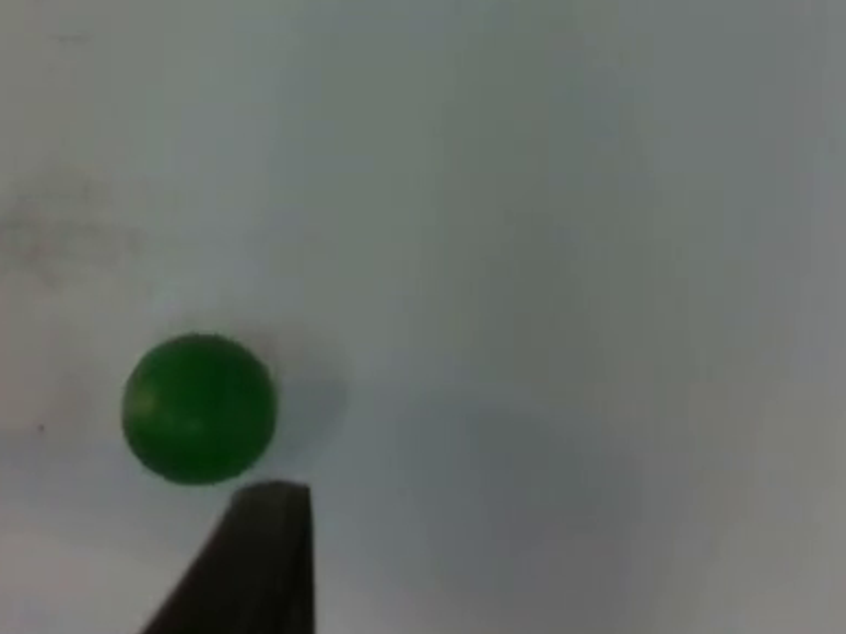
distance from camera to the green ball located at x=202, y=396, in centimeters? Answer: 37.0
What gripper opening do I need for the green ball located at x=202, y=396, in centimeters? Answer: 4.3
